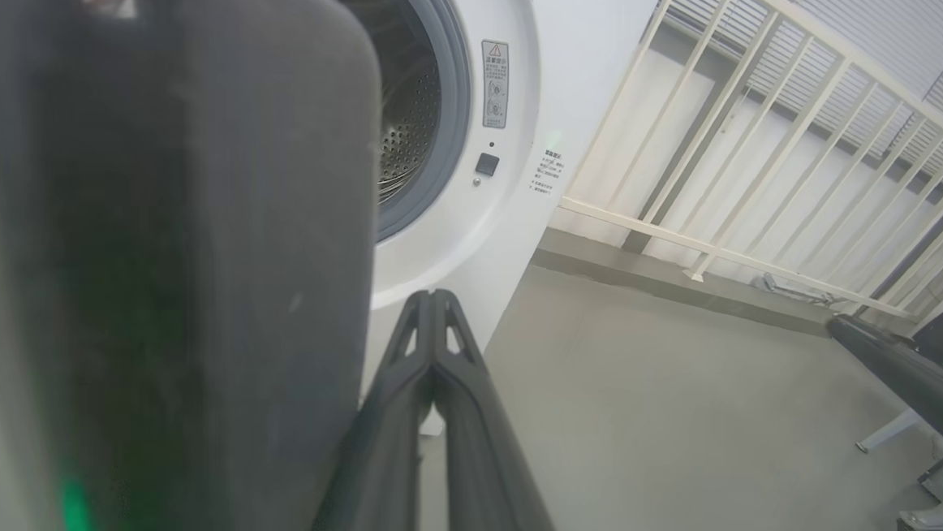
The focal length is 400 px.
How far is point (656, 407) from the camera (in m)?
0.972
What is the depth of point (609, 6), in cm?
36.4
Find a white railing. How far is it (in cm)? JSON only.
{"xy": [869, 215], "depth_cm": 169.3}
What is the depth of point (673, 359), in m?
1.216
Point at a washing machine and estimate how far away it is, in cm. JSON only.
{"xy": [505, 26], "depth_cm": 37.7}
